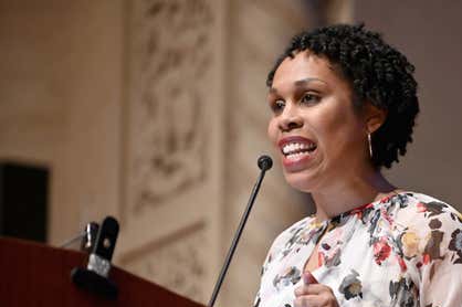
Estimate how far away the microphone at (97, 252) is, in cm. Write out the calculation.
Edge pixels: (109, 215), (105, 298)
Real size parallel to the image plane ≈ 10.2 cm
Apparent size = sqrt((109 - 105)^2 + (298 - 215)^2) = 83 px
Focal length ≈ 3640 px
Depth = focal length * real size / apparent size = 3640 * 10.2 / 83 = 447.3 cm
